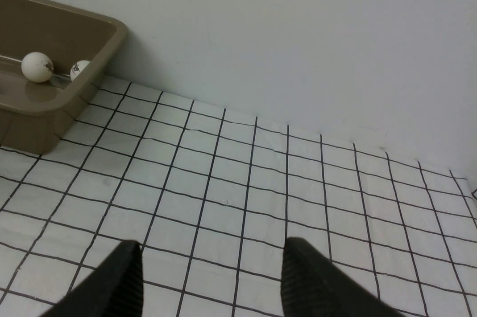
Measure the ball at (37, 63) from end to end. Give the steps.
Real size ~ 3.9 cm
Opposite edges: (37, 52), (37, 82)
Apparent size = 82 - 52 = 30 px
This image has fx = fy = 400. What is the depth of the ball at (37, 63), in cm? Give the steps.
Distance = focal length * real size / apparent size = 400 * 3.9 / 30 = 52.0 cm
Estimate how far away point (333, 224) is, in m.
0.463
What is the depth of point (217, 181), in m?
0.480
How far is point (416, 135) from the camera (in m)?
0.561
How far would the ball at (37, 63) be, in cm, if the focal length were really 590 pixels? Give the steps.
Distance = focal length * real size / apparent size = 590 * 3.9 / 30 = 76.7 cm
